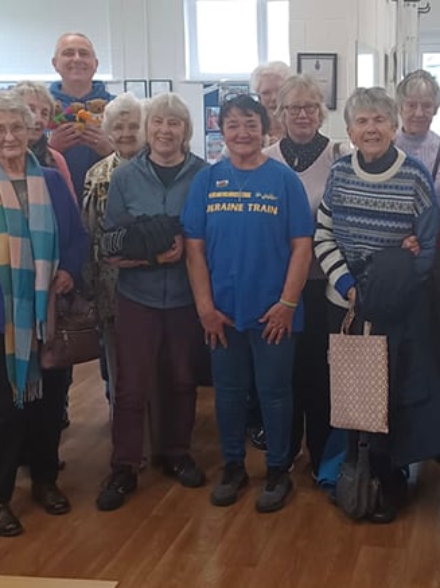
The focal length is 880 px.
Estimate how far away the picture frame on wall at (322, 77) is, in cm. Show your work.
Edge pixels: (329, 52), (329, 110)
True size ≈ 31.9 cm
Apparent size = 110 − 52 = 58 px
Depth = focal length × true size / apparent size = 880 × 31.9 / 58 = 484.0 cm
